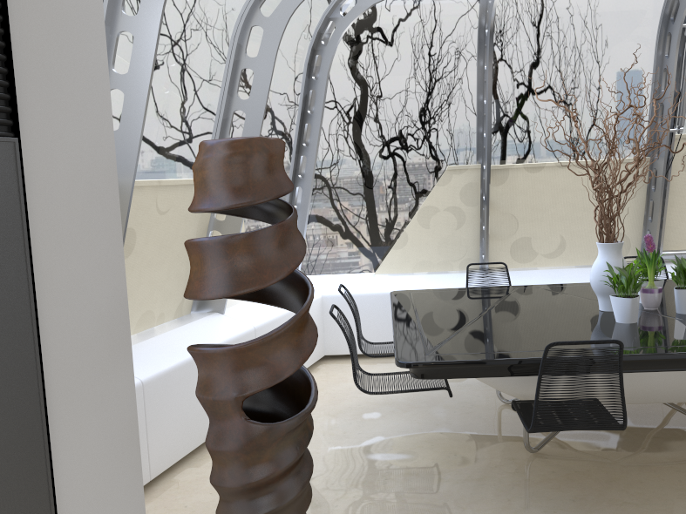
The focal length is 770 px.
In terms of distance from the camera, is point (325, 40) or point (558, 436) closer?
point (558, 436)

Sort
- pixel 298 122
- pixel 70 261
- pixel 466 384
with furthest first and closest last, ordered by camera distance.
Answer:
pixel 298 122, pixel 466 384, pixel 70 261

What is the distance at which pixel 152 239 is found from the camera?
4.92 meters

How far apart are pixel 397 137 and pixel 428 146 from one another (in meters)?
0.30

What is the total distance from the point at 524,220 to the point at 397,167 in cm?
130

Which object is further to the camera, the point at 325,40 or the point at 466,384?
the point at 325,40

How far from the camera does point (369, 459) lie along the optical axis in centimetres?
459

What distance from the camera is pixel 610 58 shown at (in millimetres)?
6829

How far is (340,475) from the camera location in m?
4.36

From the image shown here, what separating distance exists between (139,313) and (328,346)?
2.50 meters

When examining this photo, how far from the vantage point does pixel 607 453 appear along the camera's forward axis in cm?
451

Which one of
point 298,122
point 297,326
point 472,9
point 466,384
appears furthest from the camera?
point 298,122

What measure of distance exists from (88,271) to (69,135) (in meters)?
0.38

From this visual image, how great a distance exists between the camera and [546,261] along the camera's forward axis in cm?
750

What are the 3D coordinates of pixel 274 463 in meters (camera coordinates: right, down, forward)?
(-0.25, 0.75, 2.77)

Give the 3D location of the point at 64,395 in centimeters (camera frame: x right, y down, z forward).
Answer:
(-75, 37, 205)

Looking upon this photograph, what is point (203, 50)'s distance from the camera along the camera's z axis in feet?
16.6

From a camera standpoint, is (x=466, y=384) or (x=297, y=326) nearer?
(x=297, y=326)

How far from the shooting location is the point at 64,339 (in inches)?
80.9

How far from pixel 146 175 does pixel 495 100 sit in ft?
11.6

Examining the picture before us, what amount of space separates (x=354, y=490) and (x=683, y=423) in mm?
2289

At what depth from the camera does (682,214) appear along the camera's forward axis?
7273 mm

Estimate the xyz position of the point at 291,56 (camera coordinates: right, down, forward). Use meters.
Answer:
(-0.43, -1.67, 6.47)
